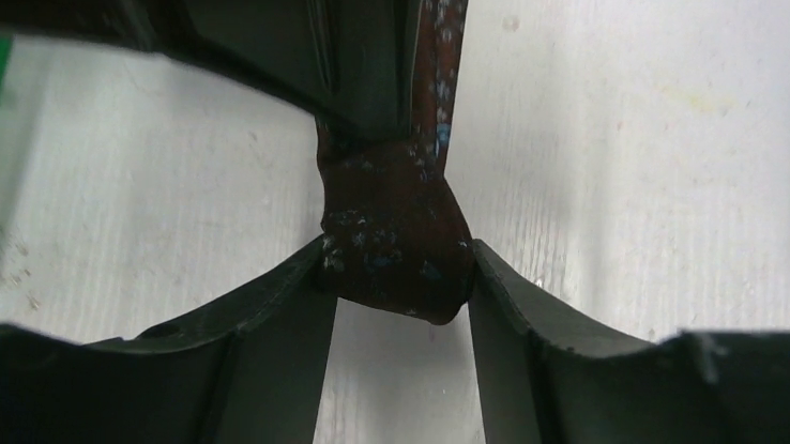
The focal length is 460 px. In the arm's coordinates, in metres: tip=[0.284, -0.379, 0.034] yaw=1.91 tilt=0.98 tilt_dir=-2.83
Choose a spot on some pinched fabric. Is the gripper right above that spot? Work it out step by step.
Pinched fabric: pixel (395, 251)
Going straight down, the gripper lands at: (401, 246)
Error right in the picture ≈ -0.001 m
Error up in the picture ≈ -0.001 m
Picture right, in the arm's axes = (cos(yaw), sin(yaw)) = (cos(1.91), sin(1.91)) = (-0.333, 0.943)
Picture up, in the arm's axes = (-sin(yaw), cos(yaw)) = (-0.943, -0.333)
Move = error right × picture right + error up × picture up = -0.001 × (-0.333, 0.943) + (-0.001) × (-0.943, -0.333) = (0.001, -0.001) m
Target = tip + move = (0.284, -0.379) + (0.001, -0.001) = (0.285, -0.380) m
Length of the move = √(0.001² + (-0.001)²) = 0.001 m
Lined up (within 0.02 m)? 0.001 < 0.02, so yes
